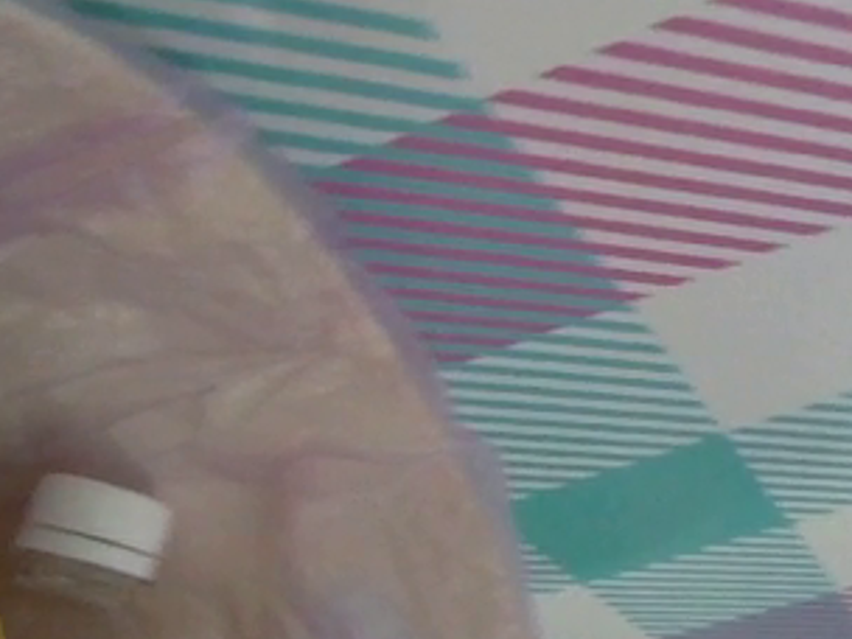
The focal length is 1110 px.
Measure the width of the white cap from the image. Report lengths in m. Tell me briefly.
It measures about 0.017m.
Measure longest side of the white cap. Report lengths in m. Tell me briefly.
Best guess, 0.031m.
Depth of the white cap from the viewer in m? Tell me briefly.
It's roughly 0.242m from the lens.
